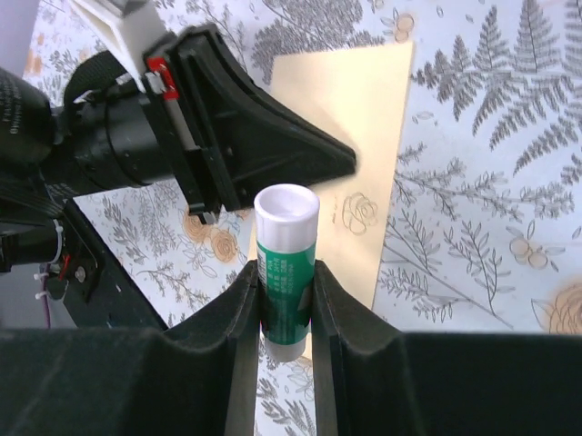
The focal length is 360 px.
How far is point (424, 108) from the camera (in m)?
0.21
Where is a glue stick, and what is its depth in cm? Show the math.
Pixel: (285, 208)
Opposite edges: (259, 273), (313, 273)
Span in pixels = 313 - 259 = 54 px
Real span ≈ 1.7 cm
Depth = focal length · real span / span in pixels = 360 · 1.7 / 54 = 11.3 cm
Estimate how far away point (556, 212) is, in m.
0.18
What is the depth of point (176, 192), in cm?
34.7
